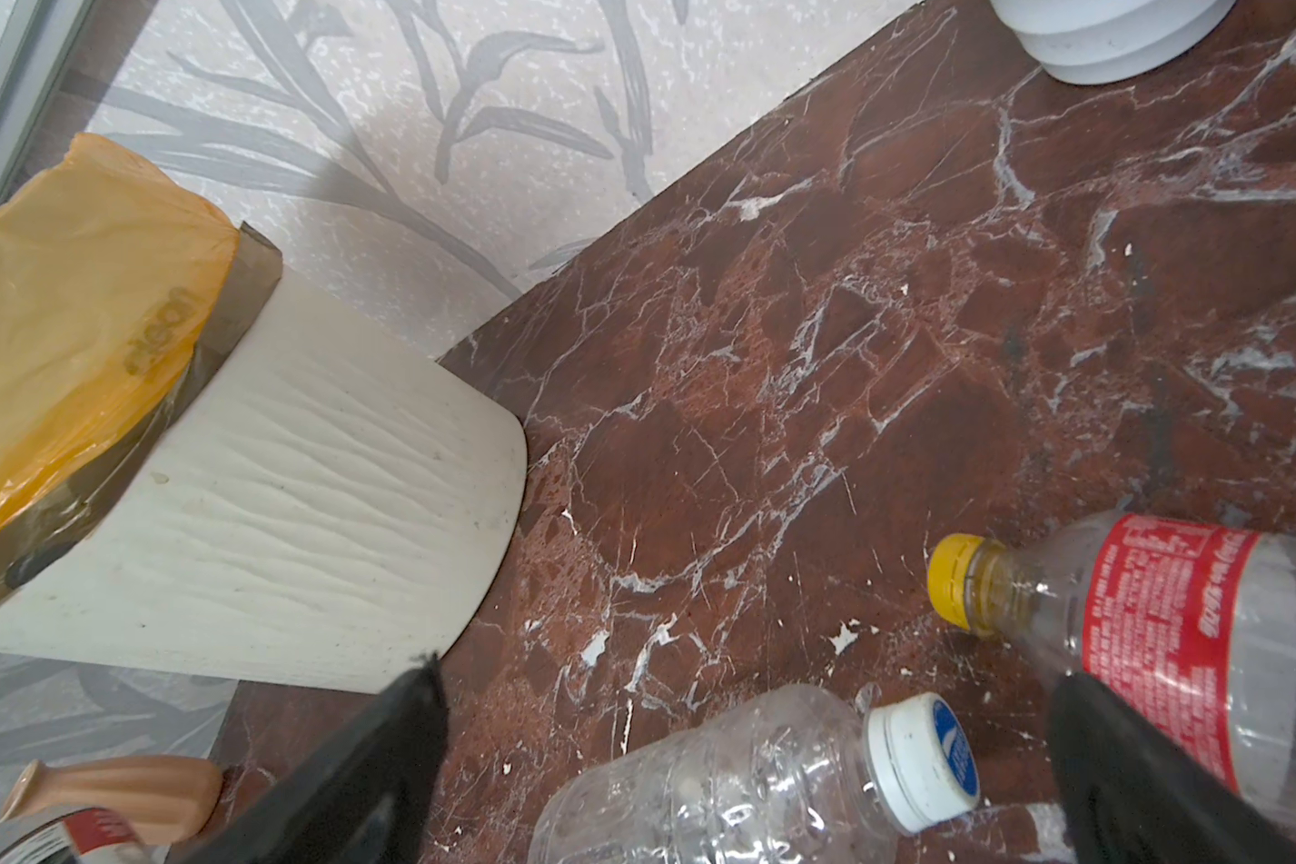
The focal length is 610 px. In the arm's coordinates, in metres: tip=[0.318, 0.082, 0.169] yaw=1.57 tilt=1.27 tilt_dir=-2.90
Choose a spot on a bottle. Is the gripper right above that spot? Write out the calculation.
Bottle: pixel (781, 796)
Spot straight below the gripper: (1048, 807)
Offset right in the picture ≈ -0.063 m
Offset up in the picture ≈ 0.004 m
Picture right, in the arm's axes = (cos(yaw), sin(yaw)) = (cos(1.57), sin(1.57)) = (0.001, 1.000)
Picture up, in the arm's axes = (-sin(yaw), cos(yaw)) = (-1.000, 0.001)
Move = offset right × picture right + offset up × picture up = -0.063 × (0.001, 1.000) + 0.004 × (-1.000, 0.001) = (-0.004, -0.063) m
Target = tip + move = (0.318, 0.082) + (-0.004, -0.063) = (0.314, 0.019) m
Length of the move = √((-0.004)² + (-0.063)²) = 0.063 m
Lined up (within 0.02 m)? 0.063 ≥ 0.02, so no
